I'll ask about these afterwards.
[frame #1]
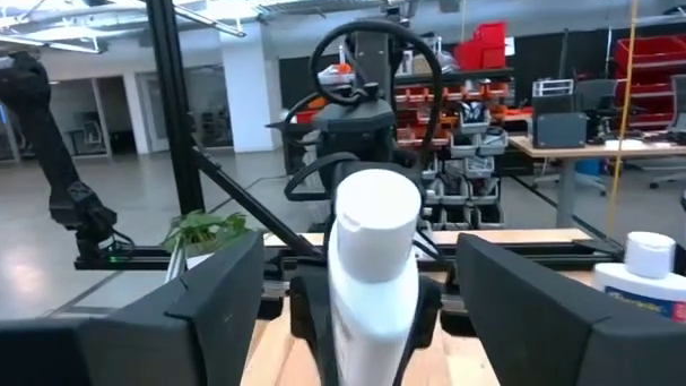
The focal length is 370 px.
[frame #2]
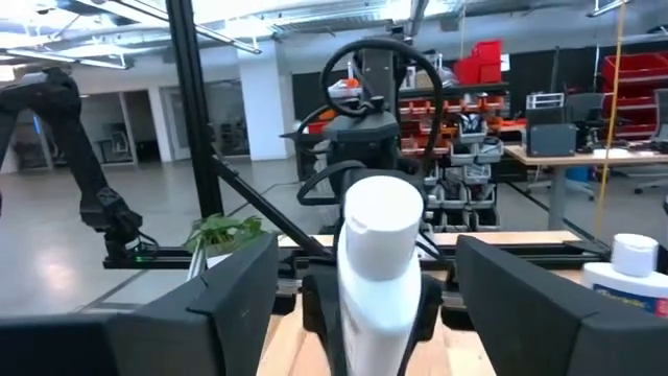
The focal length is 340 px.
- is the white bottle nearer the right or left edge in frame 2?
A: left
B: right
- B: right
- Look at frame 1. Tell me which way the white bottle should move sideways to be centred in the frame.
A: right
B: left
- B: left
